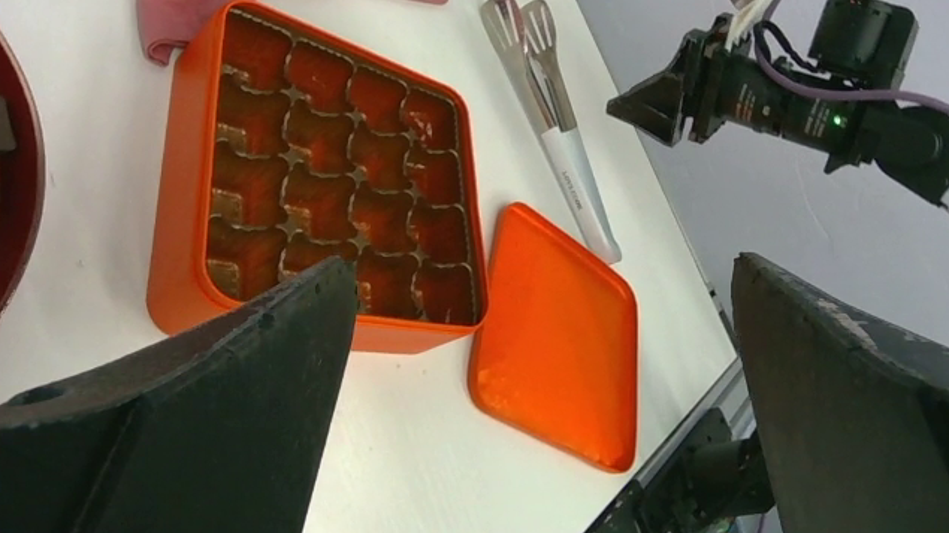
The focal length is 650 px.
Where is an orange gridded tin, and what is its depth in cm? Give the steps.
Position in the image: (317, 163)
Opposite edges: (164, 163), (475, 191)
Apparent span = √((475 - 164)² + (191 - 163)²) = 312 px
True span ≈ 19.0 cm
Distance = focal length · true span / apparent span = 650 · 19.0 / 312 = 39.6 cm
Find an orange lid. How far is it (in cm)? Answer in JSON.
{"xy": [555, 342], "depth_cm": 53.7}
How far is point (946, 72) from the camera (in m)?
0.716
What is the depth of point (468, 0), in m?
0.649
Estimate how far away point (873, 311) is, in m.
0.792
